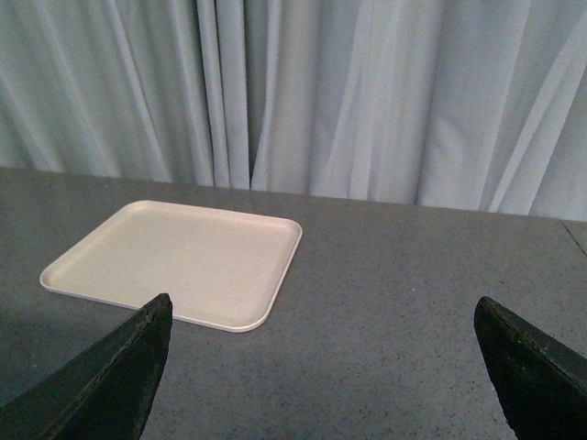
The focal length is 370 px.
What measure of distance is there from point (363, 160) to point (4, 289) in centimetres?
53.6

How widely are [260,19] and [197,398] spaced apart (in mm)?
497

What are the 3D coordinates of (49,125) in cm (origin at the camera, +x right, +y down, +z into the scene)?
(-49.9, -20.3, 73.8)

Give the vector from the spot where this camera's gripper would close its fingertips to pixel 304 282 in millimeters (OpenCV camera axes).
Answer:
(6, 52, 367)

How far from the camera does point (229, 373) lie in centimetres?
35.7

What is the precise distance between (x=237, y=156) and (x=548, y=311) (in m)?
0.515

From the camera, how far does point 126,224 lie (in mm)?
593

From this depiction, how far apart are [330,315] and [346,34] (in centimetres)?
36.8

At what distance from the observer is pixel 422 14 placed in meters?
0.491

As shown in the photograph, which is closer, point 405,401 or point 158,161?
point 405,401

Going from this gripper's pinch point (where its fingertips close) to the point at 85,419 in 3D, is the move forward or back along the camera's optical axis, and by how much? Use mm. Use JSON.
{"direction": "back", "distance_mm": 36}

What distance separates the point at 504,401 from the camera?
0.086m

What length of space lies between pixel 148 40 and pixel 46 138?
33.7 centimetres

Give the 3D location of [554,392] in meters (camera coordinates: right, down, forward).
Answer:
(0.052, 0.033, 0.072)

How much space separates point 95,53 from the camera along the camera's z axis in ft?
2.047

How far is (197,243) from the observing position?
1.794 ft

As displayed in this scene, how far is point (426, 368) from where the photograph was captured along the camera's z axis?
36.1 cm

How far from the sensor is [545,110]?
481 millimetres

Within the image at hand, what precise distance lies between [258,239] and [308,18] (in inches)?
12.82

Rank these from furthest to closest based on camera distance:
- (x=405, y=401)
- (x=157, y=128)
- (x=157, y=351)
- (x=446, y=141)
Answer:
(x=157, y=128) > (x=446, y=141) > (x=405, y=401) > (x=157, y=351)

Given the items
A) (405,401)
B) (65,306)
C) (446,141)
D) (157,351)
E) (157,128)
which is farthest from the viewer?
(157,128)

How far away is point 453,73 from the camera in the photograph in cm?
49.5

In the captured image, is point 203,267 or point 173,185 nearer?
point 203,267

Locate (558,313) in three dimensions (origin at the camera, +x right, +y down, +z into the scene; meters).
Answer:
(0.306, 0.104, 0.418)

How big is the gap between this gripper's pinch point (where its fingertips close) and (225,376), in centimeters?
29.3

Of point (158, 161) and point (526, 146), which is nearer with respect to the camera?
point (526, 146)

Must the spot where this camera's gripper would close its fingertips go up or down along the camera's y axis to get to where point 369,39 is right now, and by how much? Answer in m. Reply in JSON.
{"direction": "up", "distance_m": 0.271}
